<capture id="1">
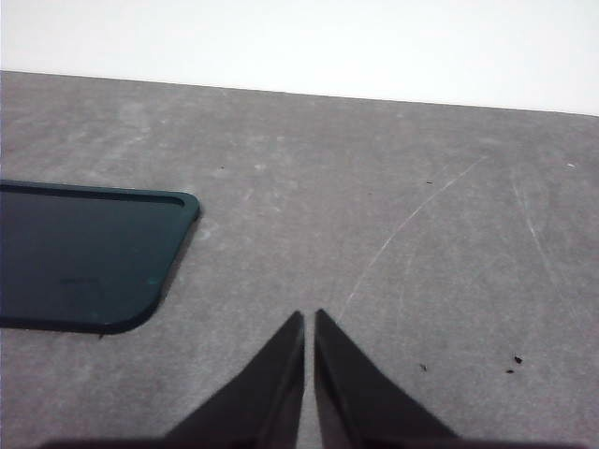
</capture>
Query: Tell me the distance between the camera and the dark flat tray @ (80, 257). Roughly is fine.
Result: The dark flat tray @ (80, 257) sits about 307 millimetres away.
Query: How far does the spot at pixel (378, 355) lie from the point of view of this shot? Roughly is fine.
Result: Close to 254 millimetres.
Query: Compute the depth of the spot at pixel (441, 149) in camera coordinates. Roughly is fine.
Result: 524 millimetres from the camera.
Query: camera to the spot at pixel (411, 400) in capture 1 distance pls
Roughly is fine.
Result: It's 76 millimetres away.
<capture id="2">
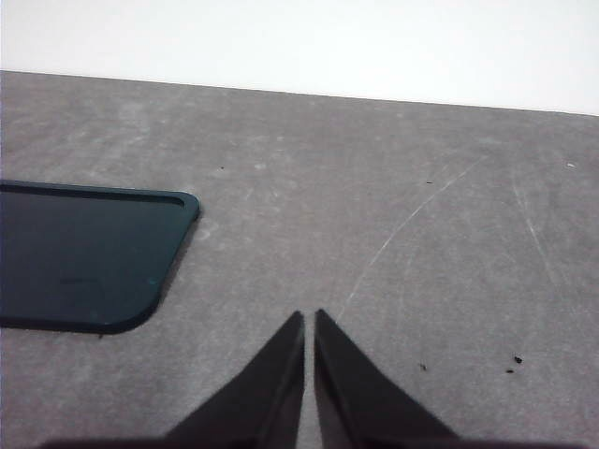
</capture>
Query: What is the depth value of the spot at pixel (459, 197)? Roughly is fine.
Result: Around 425 millimetres.
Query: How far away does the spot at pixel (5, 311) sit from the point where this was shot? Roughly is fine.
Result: That's 259 millimetres.
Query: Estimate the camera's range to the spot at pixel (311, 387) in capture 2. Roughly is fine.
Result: Around 232 millimetres.
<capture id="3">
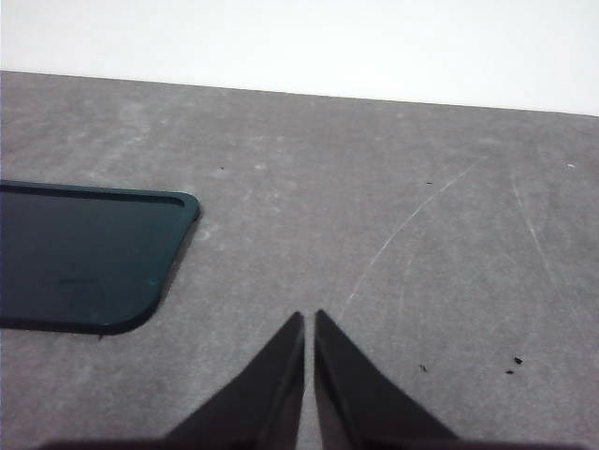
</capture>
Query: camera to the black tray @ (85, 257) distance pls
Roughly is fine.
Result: It's 308 millimetres away.
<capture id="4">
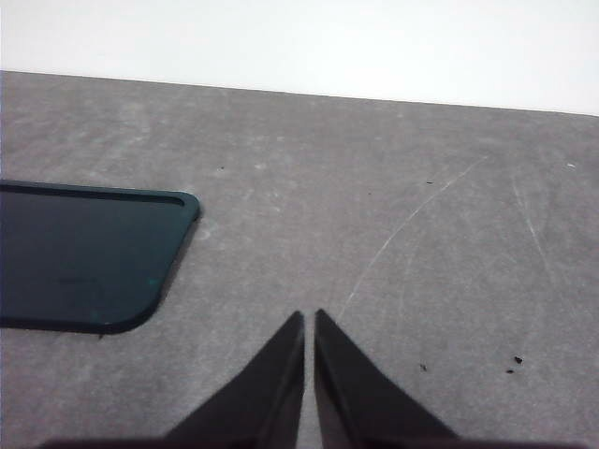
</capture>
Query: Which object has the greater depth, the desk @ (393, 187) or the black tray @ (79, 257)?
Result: That would be the desk.
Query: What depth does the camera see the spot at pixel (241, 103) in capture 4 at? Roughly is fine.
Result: Roughly 616 millimetres from the viewpoint.
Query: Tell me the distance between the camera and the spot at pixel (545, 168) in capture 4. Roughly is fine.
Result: Around 499 millimetres.
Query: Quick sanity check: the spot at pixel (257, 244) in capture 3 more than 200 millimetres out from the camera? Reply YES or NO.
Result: YES.
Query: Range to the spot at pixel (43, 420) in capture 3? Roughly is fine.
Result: That's 208 millimetres.
